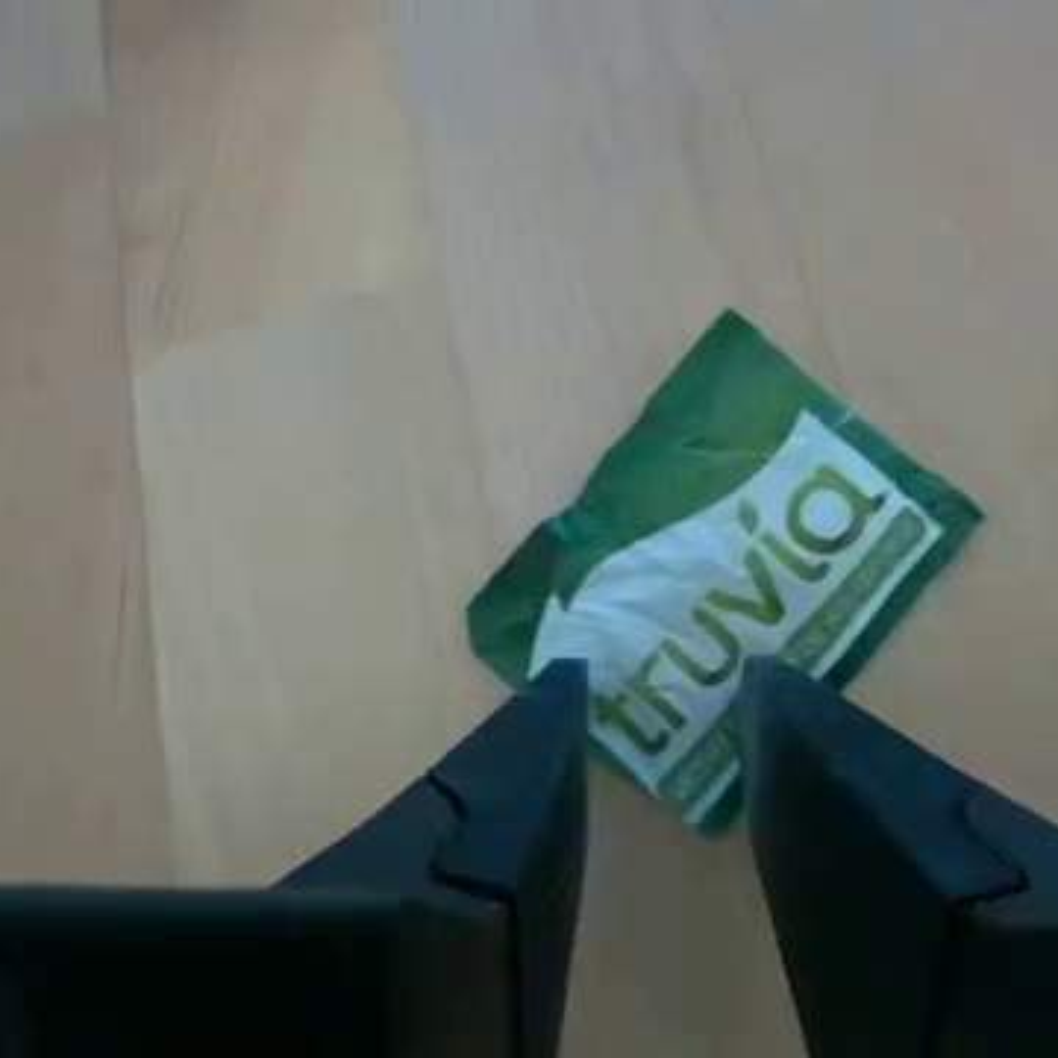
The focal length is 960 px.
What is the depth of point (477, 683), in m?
0.106
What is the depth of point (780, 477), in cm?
10.4
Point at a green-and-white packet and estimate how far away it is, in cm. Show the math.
Pixel: (733, 601)
Edge pixels: (594, 471), (847, 681)
Size in pixels = √((847 - 594)² + (681 - 471)²) = 329 px
Actual size ≈ 3.6 cm
Distance from the camera = focal length · actual size / size in pixels = 960 · 3.6 / 329 = 10.5 cm
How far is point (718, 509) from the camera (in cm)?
10.5
